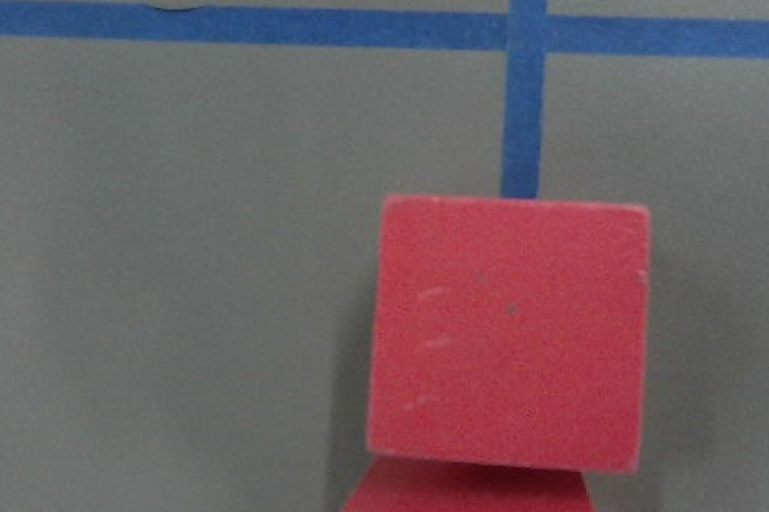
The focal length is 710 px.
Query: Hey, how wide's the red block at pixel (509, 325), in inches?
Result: ~2.0 inches
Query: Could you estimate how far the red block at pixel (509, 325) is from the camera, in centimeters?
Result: ~13.4 centimeters
